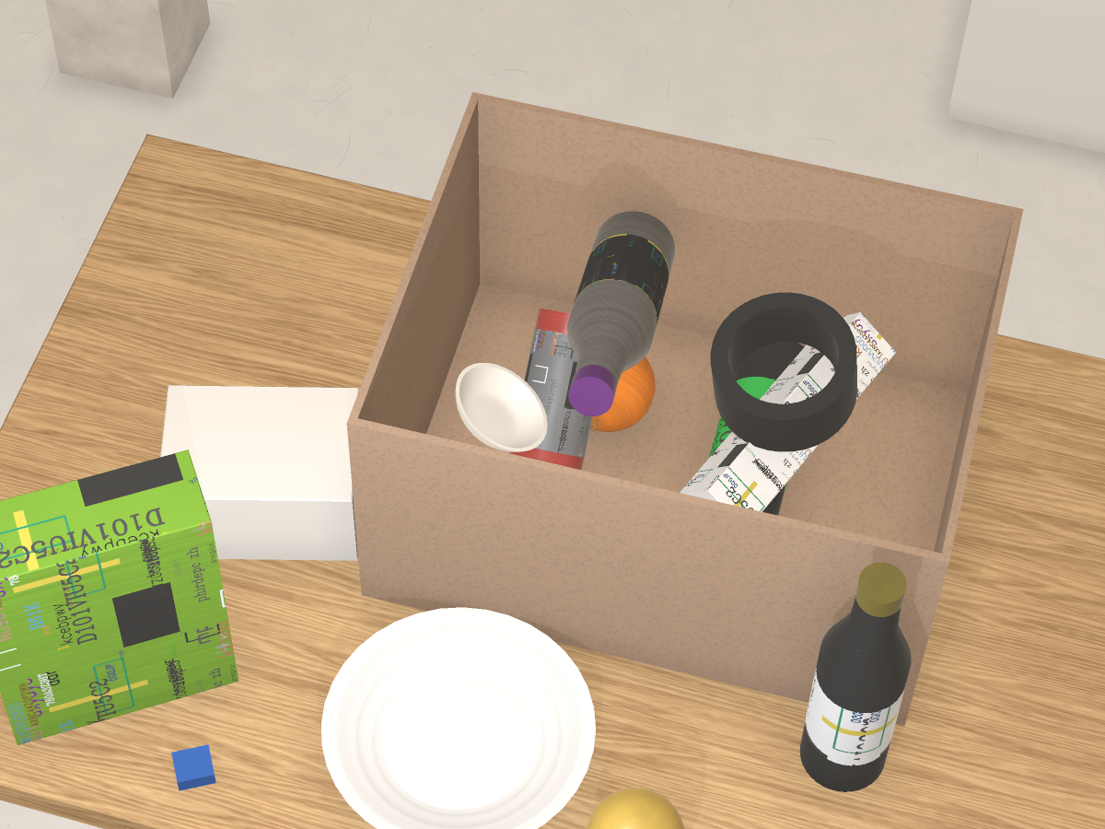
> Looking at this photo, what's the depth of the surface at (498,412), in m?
1.86 meters
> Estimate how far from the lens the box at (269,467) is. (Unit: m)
1.85 meters
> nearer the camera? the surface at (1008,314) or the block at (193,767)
The block at (193,767)
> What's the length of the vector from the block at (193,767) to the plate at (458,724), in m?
0.19 meters
